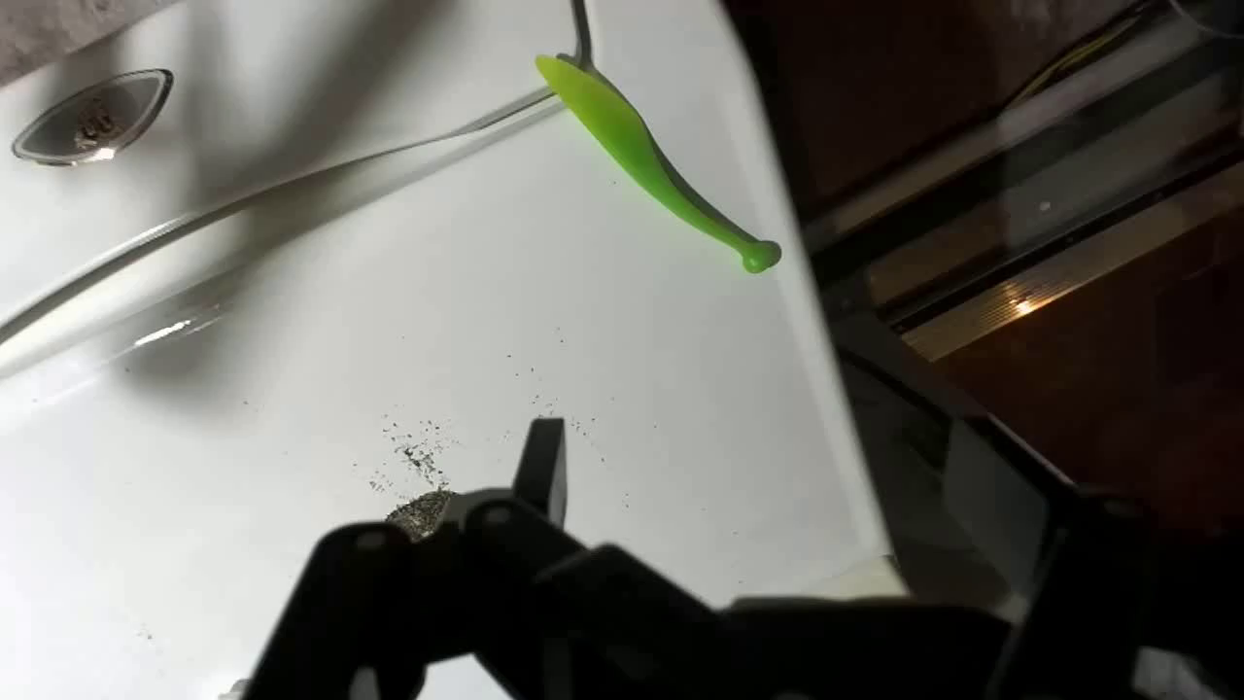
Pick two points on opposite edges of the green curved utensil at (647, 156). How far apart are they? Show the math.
Actual size ≈ 17.8 cm
Edge pixels: (541, 55), (765, 268)
Size in pixels = √((765 − 541)² + (268 − 55)²) = 309 px
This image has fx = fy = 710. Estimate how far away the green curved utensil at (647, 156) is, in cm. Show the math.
Distance from the camera = focal length × actual size ÷ size in pixels = 710 × 17.8 ÷ 309 = 40.9 cm
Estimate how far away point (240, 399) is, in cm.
42.2
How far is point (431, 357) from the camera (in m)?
0.433
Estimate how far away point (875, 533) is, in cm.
55.3
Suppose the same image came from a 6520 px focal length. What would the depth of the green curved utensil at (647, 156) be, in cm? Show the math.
Distance from the camera = focal length × actual size ÷ size in pixels = 6520 × 17.8 ÷ 309 = 375.6 cm
